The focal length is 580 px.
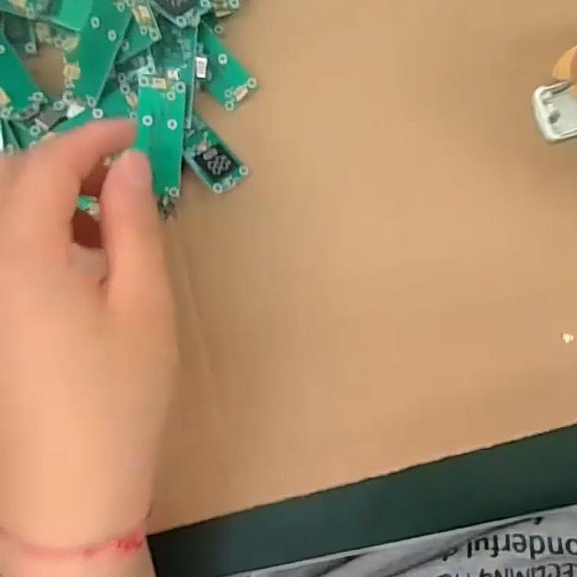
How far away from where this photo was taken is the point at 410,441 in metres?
0.256

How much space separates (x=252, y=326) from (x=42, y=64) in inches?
5.87

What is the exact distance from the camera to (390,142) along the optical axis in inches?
10.47

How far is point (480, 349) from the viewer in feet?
0.853

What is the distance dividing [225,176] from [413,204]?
0.281 feet

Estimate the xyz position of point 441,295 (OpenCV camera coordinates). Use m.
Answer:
(0.073, 0.004, 0.265)

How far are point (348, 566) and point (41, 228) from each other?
0.246 m

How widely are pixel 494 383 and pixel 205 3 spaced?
208 mm

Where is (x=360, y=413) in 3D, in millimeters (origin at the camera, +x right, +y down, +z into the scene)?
(35, 58, 263)

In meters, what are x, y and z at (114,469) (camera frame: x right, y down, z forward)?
(-0.053, 0.058, 0.194)

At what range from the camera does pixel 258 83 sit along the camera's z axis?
10.65 inches

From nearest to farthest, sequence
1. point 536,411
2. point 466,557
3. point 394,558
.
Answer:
point 536,411 → point 466,557 → point 394,558

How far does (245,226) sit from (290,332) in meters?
0.052

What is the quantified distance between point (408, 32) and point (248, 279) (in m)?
0.134

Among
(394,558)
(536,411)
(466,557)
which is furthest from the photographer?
(394,558)

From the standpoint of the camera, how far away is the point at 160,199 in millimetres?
265

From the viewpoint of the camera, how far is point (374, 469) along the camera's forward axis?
0.258 m

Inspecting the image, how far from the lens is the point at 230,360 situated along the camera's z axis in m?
0.263

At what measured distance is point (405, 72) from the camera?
0.867 feet

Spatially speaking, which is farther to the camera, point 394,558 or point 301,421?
point 394,558

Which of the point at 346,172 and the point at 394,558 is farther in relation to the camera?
the point at 394,558

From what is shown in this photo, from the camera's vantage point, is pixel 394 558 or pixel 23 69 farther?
pixel 394 558

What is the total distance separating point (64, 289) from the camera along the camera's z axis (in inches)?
7.36
